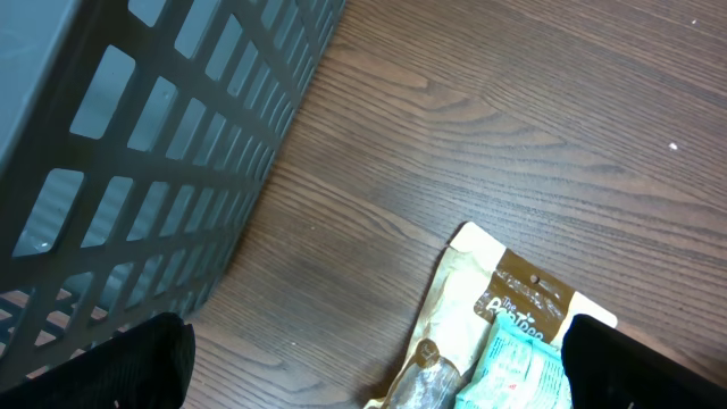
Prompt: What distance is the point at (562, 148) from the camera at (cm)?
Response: About 32.3 cm

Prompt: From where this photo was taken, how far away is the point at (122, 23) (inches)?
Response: About 4.0 in

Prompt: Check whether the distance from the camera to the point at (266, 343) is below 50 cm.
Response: Yes

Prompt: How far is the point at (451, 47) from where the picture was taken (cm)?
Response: About 33.2 cm

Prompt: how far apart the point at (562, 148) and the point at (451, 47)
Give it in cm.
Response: About 13.4 cm

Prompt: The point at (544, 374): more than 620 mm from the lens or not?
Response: No

